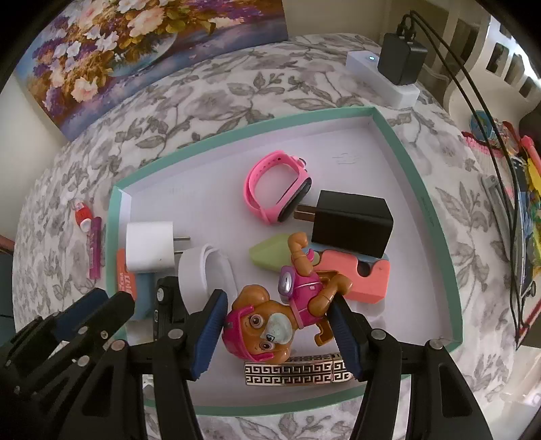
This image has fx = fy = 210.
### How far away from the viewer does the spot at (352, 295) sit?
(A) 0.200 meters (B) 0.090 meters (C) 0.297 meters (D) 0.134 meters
D

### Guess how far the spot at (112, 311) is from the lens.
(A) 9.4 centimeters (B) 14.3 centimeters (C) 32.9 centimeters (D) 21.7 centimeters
A

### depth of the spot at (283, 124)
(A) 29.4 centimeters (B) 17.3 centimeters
B

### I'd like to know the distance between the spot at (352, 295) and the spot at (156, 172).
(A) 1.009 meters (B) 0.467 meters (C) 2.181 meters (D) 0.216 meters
D

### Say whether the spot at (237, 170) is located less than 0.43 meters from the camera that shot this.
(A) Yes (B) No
A

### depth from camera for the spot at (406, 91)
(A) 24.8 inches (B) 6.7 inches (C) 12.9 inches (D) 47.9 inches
B

